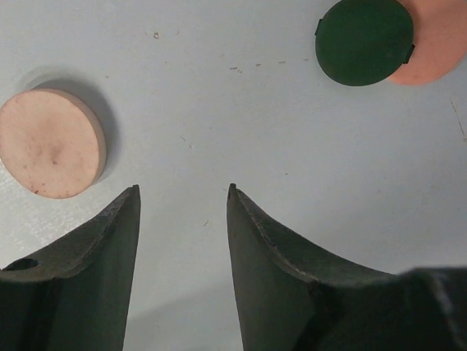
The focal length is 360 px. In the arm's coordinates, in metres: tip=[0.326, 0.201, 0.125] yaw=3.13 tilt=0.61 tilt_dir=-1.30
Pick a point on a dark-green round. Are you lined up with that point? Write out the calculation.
Dark-green round: at (364, 39)
Where the gripper would land if lowered straight down: (212, 130)
Error right in the picture ≈ 0.087 m
Error up in the picture ≈ 0.063 m
Picture right, in the arm's axes = (cos(yaw), sin(yaw)) = (cos(3.13), sin(3.13)) = (-1.000, 0.012)
Picture up, in the arm's axes = (-sin(yaw), cos(yaw)) = (-0.012, -1.000)
Move = error right × picture right + error up × picture up = 0.087 × (-1.000, 0.012) + 0.063 × (-0.012, -1.000) = (-0.088, -0.062) m
Goal = tip + move = (0.326, 0.201) + (-0.088, -0.062) = (0.238, 0.139) m
Distance to move = √((-0.088)² + (-0.062)²) = 0.108 m
Lined up (within 0.02 m)? 0.108 ≥ 0.02, so no
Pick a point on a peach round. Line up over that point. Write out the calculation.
Peach round: at (442, 34)
Where the gripper would land if lowered straight down: (212, 130)
Error right in the picture ≈ 0.127 m
Error up in the picture ≈ 0.065 m
Picture right, in the arm's axes = (cos(yaw), sin(yaw)) = (cos(3.13), sin(3.13)) = (-1.000, 0.012)
Picture up, in the arm's axes = (-sin(yaw), cos(yaw)) = (-0.012, -1.000)
Move = error right × picture right + error up × picture up = 0.127 × (-1.000, 0.012) + 0.065 × (-0.012, -1.000) = (-0.128, -0.063) m
Goal = tip + move = (0.326, 0.201) + (-0.128, -0.063) = (0.198, 0.138) m
Distance to move = √((-0.128)² + (-0.063)²) = 0.143 m
Lined up before the move (within 0.02 m)? 0.143 ≥ 0.02, so no
